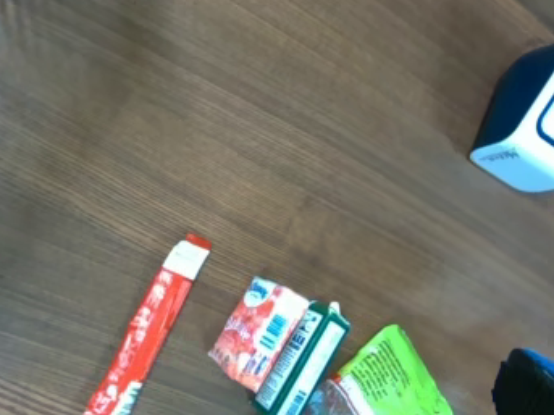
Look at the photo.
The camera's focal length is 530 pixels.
If the image were rotated 90 degrees clockwise, would the long red packet at [110, 407] be above or below the snack packet at [267, 314]? -> Above
If the snack packet at [267, 314] were in the middle of the frame, which direction, left or right, would the camera turn to put the long red packet at [110, 407] there instead? -> Left
